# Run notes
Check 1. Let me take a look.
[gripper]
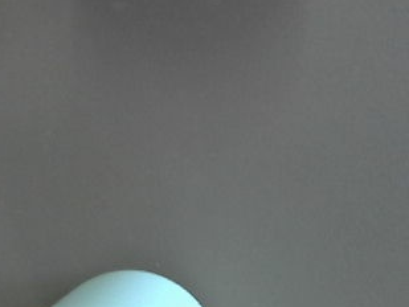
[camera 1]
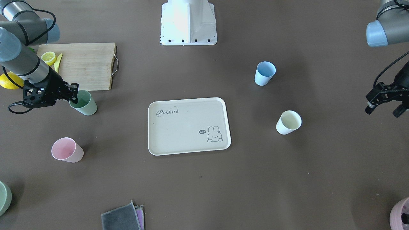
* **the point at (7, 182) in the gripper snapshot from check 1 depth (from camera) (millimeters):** 213
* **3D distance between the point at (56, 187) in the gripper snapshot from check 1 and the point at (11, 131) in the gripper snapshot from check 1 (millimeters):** 25
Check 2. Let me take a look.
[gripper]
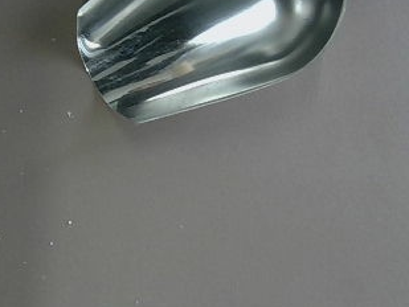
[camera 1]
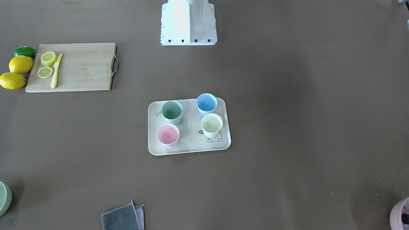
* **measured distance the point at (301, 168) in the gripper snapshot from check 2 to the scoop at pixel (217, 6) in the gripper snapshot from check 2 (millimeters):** 108
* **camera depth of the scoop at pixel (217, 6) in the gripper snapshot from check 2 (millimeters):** 324
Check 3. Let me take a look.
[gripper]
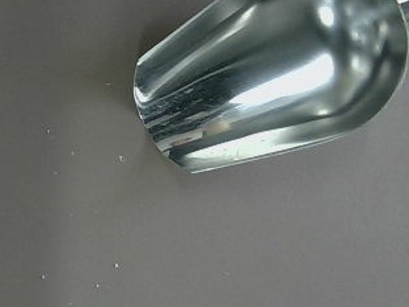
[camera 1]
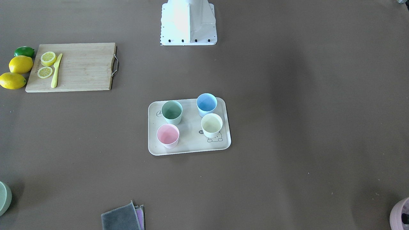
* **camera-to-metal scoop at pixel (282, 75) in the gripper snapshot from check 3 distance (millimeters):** 332
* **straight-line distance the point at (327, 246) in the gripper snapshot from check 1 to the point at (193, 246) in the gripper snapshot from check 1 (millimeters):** 44
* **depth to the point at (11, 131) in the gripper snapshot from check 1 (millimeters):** 212
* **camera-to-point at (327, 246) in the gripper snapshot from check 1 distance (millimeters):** 206
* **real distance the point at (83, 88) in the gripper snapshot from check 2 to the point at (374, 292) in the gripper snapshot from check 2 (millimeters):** 210
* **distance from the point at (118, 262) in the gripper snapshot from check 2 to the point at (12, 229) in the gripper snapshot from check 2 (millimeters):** 64
